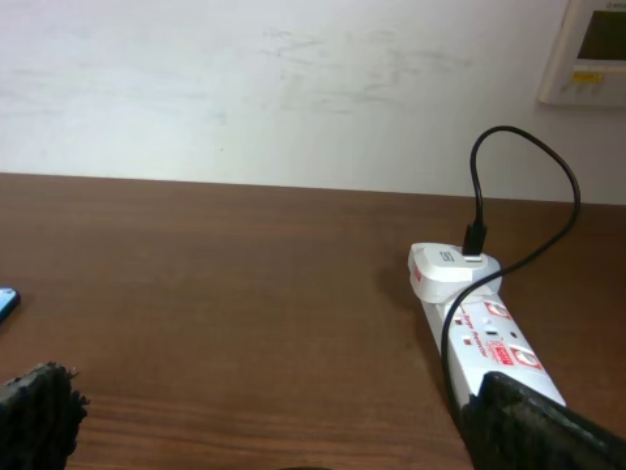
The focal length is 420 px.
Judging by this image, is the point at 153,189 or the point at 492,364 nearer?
the point at 492,364

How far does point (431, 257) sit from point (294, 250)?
151mm

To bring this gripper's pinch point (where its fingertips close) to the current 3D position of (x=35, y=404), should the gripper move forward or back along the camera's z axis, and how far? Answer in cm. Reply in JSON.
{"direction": "back", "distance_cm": 1.8}

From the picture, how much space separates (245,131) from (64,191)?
0.266 m

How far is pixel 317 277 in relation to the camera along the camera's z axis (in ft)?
1.410

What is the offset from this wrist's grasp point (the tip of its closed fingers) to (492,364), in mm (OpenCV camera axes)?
(133, 56, 212)

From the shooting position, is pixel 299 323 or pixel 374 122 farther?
pixel 374 122

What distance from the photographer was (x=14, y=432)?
70mm

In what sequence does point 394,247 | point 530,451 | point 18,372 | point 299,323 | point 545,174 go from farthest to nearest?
point 545,174, point 394,247, point 299,323, point 18,372, point 530,451

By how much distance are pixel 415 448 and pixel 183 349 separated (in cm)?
18.0

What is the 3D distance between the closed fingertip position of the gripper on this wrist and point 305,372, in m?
0.235

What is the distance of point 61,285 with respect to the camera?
1.246 feet

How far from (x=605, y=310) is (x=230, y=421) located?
1.208 ft

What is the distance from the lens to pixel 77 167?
602mm

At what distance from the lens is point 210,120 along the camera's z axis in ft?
1.891

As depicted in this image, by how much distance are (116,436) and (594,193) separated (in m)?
0.688

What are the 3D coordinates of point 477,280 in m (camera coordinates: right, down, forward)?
(0.136, 0.037, 0.364)

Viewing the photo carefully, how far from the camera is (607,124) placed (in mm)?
599

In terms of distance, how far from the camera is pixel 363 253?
0.476 m

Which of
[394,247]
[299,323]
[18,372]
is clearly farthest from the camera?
[394,247]

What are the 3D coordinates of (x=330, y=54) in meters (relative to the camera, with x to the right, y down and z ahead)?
(0.021, -0.230, 0.541)

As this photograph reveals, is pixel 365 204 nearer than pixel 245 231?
No

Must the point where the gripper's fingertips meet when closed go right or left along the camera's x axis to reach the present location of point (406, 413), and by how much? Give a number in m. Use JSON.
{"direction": "right", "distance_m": 0.072}

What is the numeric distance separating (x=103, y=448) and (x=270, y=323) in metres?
0.157

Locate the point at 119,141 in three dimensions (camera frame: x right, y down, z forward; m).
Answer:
(-0.279, -0.134, 0.586)

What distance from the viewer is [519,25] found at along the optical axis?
534mm

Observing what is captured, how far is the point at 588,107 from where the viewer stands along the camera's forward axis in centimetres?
58.6
